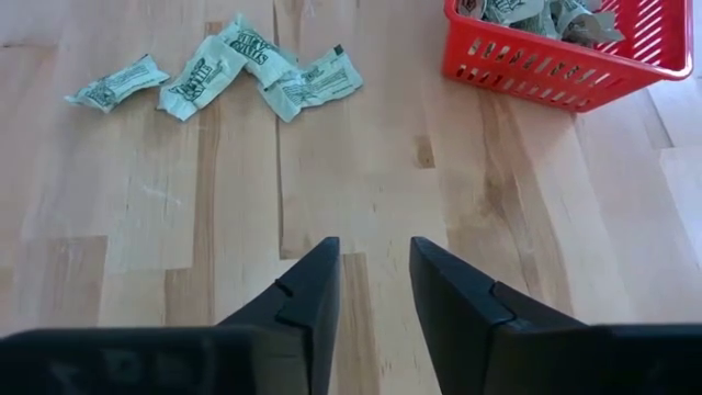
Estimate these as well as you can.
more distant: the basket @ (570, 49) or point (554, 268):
point (554, 268)
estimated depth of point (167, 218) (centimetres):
18.5
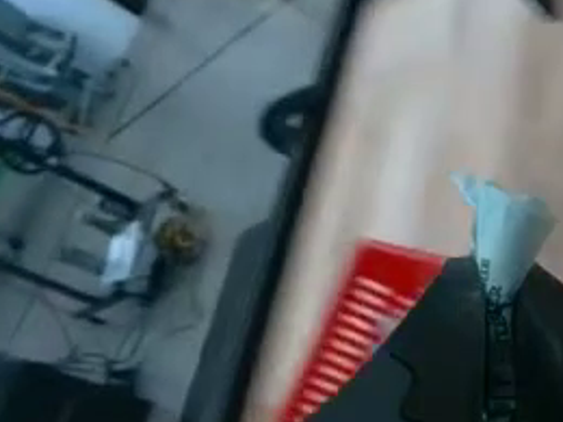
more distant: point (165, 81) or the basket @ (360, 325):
point (165, 81)
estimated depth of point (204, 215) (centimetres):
309.8
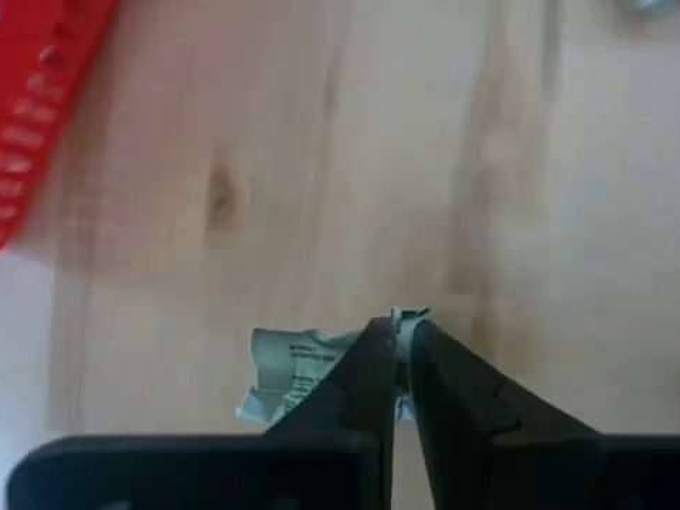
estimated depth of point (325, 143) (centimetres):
11.9
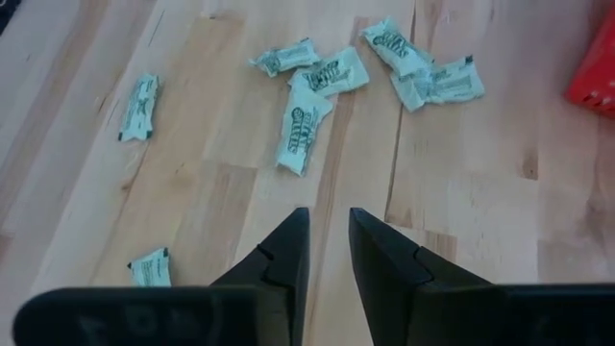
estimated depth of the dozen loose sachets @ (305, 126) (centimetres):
20.7
